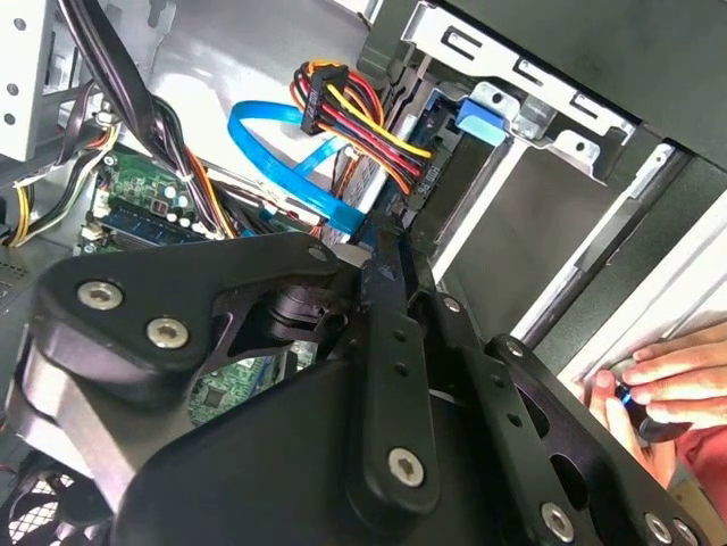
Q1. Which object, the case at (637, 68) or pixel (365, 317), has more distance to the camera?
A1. the case at (637, 68)

